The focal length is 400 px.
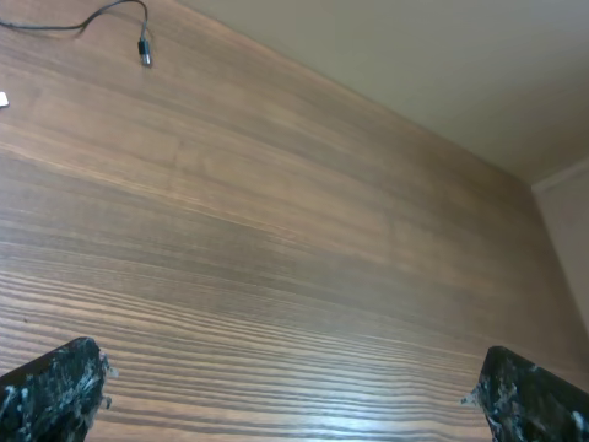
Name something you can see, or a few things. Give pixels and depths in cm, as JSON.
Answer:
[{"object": "pale wall", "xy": [455, 62], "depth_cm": 75.3}]

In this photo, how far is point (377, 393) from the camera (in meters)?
0.511

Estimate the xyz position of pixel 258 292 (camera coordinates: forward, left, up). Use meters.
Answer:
(0.486, 0.044, -0.087)

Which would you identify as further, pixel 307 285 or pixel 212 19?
pixel 212 19

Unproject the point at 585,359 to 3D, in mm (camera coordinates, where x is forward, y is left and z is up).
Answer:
(829, -617, -292)

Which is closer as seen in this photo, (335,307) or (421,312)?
(335,307)

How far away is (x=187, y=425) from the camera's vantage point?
0.379 metres

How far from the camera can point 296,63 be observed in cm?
74.7

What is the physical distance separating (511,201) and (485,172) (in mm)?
98

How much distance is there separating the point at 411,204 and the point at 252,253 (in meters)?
0.369

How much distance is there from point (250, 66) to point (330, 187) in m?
0.247

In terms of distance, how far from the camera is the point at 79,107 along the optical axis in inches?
18.53

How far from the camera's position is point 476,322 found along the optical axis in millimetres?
688

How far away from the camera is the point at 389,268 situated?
63.1 cm

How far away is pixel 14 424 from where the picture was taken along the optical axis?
0.220ft

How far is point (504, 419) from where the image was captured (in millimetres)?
85

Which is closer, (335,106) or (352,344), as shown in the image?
(352,344)

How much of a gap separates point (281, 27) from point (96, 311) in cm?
55.4
